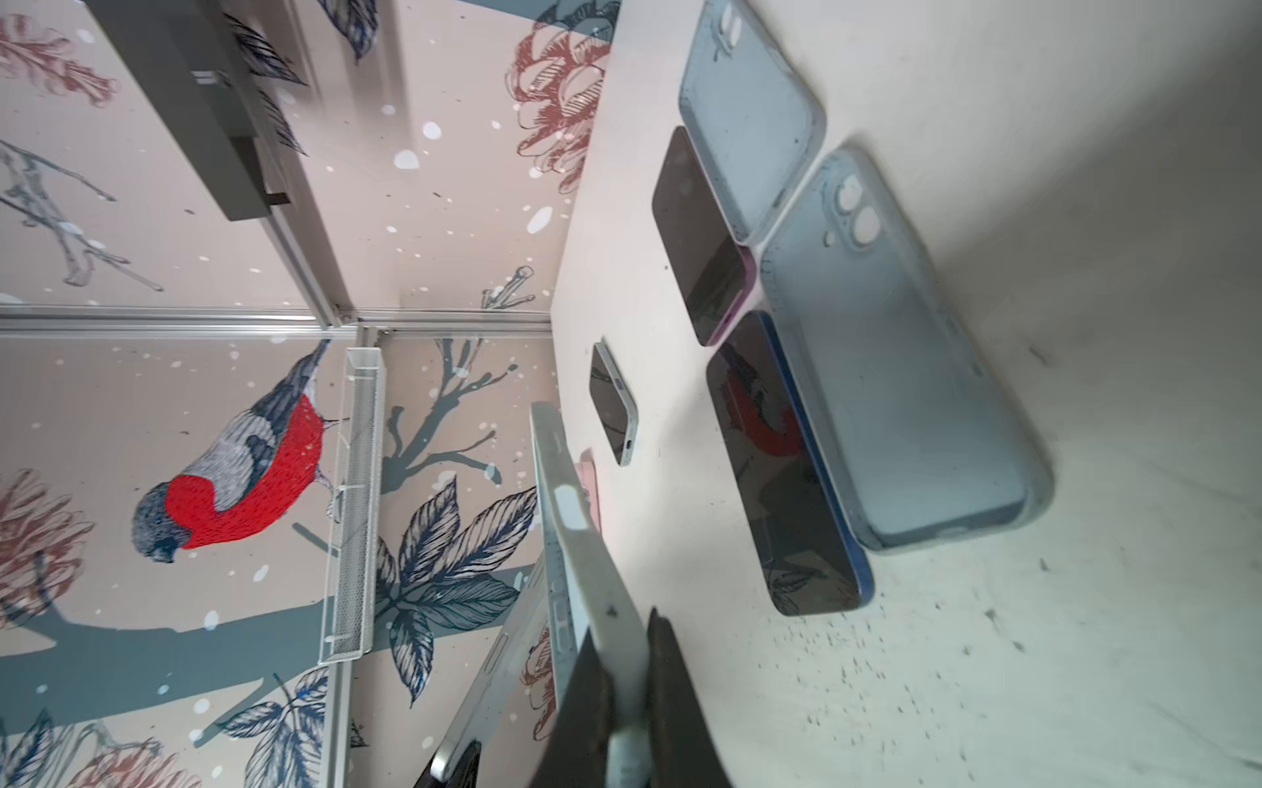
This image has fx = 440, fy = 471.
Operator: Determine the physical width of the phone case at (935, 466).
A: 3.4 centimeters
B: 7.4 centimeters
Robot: B
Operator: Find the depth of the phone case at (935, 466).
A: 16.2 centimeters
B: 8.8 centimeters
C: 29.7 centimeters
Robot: A
